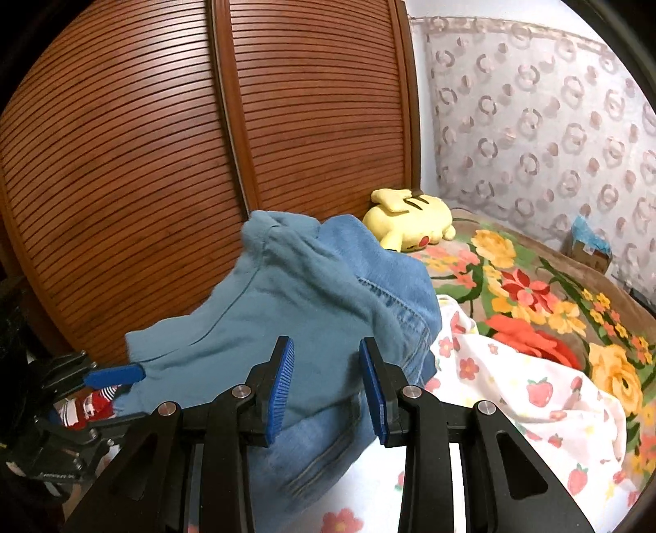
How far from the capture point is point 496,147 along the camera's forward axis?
122.7cm

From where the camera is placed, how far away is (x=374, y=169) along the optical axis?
33.73 inches

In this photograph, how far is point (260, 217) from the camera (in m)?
0.192

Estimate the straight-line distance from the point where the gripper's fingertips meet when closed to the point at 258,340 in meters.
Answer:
0.049

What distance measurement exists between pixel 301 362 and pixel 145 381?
0.109 metres

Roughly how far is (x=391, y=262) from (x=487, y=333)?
52.3 cm

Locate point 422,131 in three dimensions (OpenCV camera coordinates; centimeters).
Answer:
(70.0, -108.3, 154.3)

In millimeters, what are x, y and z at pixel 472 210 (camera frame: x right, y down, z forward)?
(1069, -520, 1613)

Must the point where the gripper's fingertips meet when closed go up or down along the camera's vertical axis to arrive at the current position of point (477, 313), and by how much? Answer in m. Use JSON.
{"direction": "down", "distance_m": 0.047}

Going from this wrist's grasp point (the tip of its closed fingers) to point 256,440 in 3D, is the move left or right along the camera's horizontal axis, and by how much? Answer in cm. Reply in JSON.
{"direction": "left", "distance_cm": 2.2}

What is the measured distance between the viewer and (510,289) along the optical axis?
0.652 m

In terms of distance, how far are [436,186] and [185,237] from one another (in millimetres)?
1802

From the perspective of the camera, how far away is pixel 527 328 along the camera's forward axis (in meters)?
0.527

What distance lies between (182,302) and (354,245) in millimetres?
648

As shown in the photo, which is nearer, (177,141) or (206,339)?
(206,339)

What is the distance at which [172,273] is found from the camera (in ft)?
1.996

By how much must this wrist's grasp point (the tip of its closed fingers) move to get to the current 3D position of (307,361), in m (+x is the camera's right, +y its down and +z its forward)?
(-0.011, 0.008, 0.012)

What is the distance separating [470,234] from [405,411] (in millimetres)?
1008

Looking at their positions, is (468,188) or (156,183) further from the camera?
(468,188)

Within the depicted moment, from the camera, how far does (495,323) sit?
56.2 centimetres

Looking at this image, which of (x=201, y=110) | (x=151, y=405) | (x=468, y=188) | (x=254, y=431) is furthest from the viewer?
(x=468, y=188)

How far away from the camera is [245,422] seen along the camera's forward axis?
69 millimetres

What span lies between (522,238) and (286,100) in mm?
1031

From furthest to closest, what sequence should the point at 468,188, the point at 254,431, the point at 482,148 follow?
the point at 468,188 > the point at 482,148 > the point at 254,431

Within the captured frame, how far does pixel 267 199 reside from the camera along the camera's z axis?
666mm

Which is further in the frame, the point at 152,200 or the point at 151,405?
the point at 152,200

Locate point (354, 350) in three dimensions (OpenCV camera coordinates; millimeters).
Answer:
(17, 39, 144)
